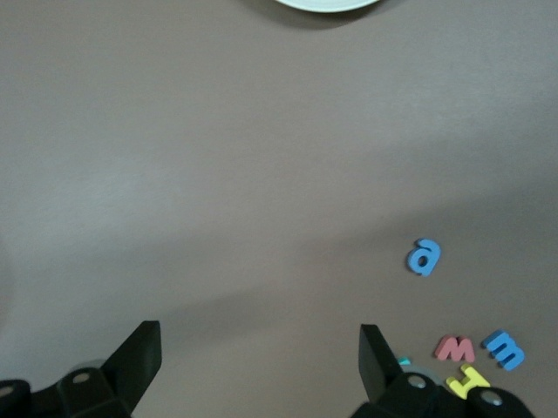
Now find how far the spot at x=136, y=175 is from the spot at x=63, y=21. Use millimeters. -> 155 millimeters
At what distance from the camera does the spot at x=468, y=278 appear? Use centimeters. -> 32.9 centimeters
